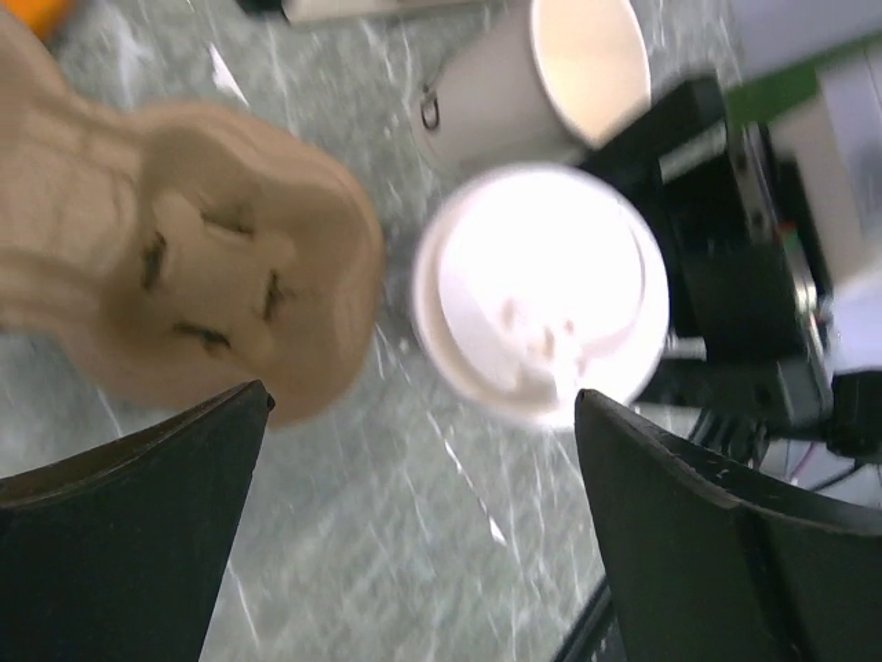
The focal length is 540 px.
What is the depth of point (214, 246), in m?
0.218
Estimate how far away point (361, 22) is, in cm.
29.9
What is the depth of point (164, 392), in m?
0.174
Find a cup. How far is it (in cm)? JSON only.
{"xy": [546, 86], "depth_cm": 23.6}
